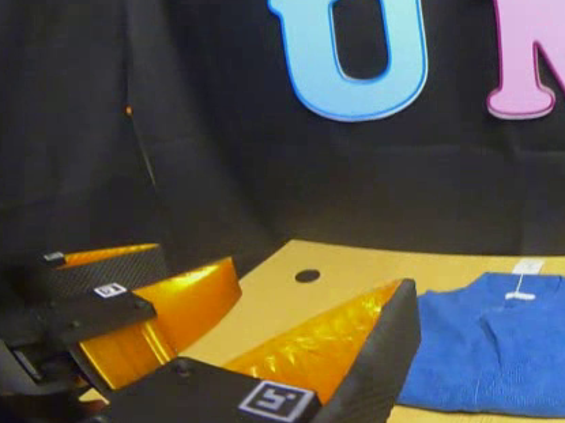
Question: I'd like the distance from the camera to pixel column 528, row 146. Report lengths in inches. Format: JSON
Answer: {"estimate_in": 25.2}

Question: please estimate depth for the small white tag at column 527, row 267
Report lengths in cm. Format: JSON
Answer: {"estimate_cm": 71.7}

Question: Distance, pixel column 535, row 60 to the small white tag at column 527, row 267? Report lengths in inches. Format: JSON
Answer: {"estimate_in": 17.2}

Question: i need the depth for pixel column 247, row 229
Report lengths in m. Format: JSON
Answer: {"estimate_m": 1.140}

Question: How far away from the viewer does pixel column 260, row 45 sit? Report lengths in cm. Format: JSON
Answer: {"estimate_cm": 85.8}

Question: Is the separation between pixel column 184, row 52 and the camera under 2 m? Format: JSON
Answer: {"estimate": true}

